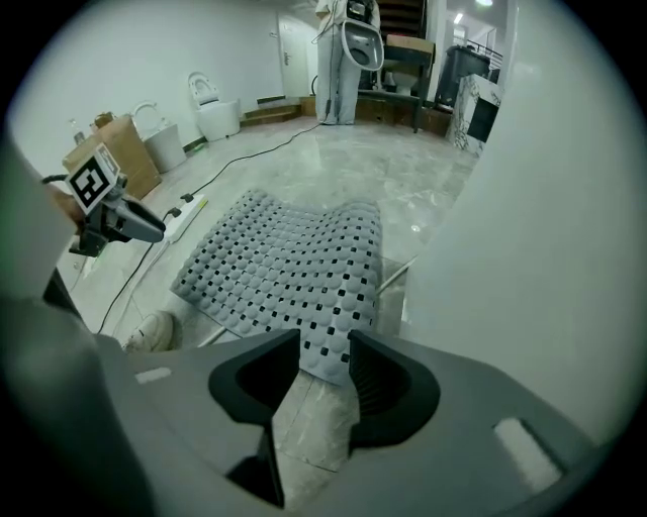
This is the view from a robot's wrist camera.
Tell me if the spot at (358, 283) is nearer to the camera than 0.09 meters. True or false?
false

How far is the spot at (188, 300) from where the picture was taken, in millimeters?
~244 millimeters

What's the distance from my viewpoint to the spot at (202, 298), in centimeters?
~25.6 centimeters

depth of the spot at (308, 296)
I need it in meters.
~0.236 meters

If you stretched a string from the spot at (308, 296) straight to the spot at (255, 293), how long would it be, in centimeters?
~11.4 centimeters

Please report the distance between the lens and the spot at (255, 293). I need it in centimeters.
~27.0 centimeters

